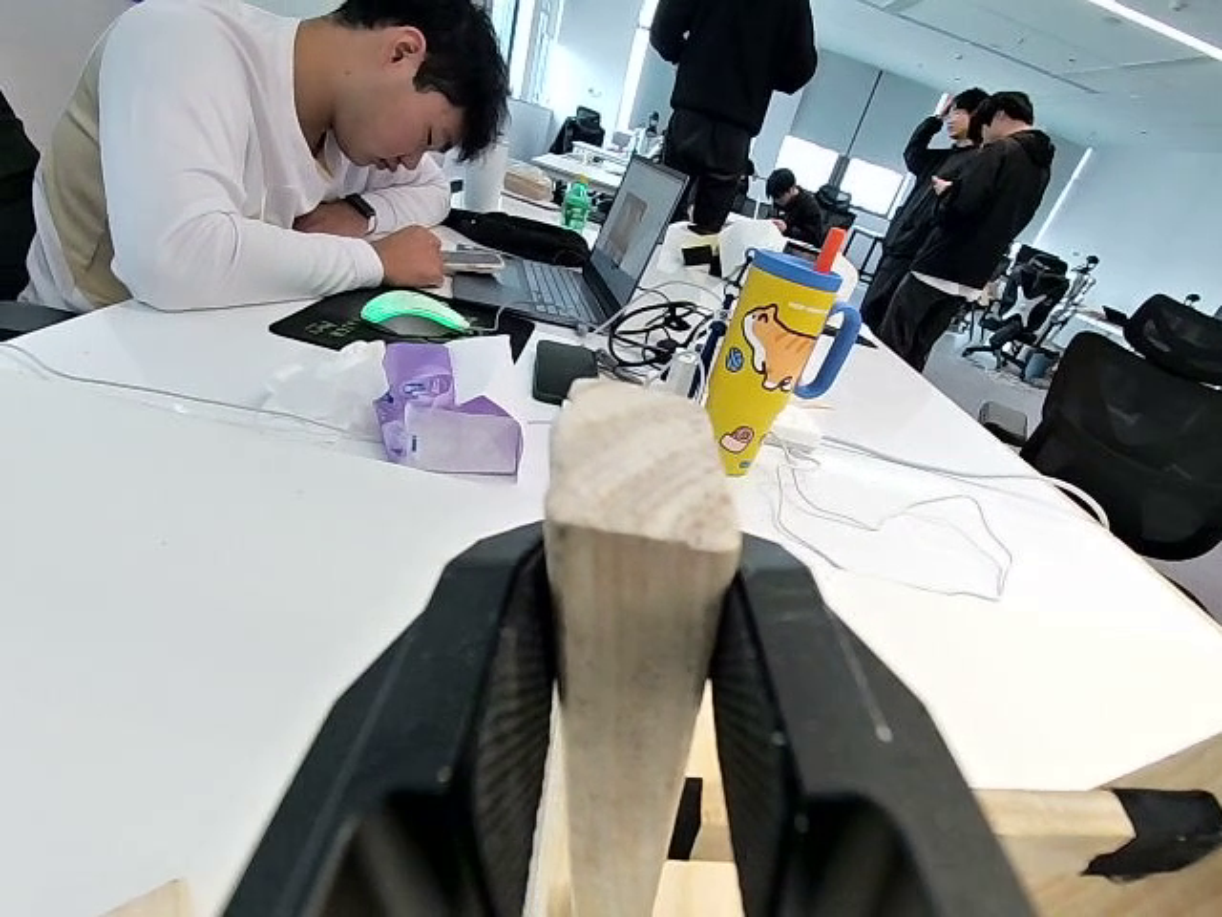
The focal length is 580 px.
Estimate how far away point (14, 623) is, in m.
0.284
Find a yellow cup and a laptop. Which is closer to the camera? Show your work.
Yellow cup: pixel (787, 300), depth ≈ 51.7 cm
Laptop: pixel (554, 295), depth ≈ 99.6 cm
Depths: 51.7 < 99.6
Closer: yellow cup
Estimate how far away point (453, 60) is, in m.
0.807
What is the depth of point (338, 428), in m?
0.495
